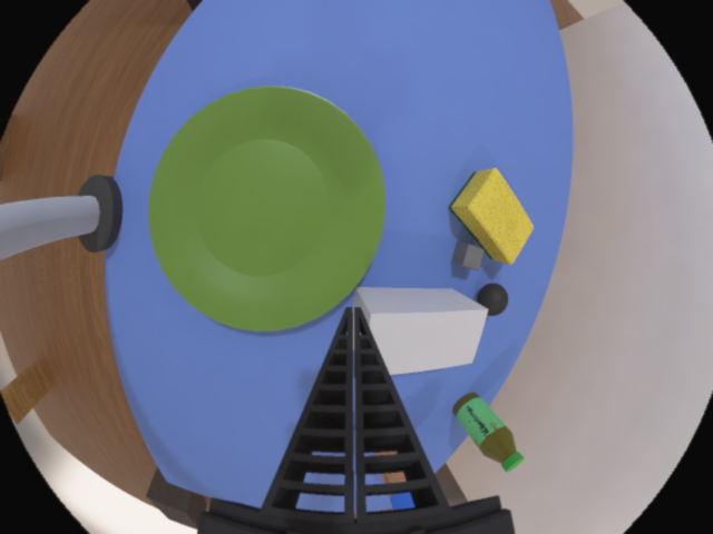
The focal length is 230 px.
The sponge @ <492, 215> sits 8in from the camera.
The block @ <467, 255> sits 9in from the camera.
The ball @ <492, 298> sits 9in from the camera.
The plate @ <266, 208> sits 8in from the camera.
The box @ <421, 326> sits 7in from the camera.
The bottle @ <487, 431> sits 9in from the camera.
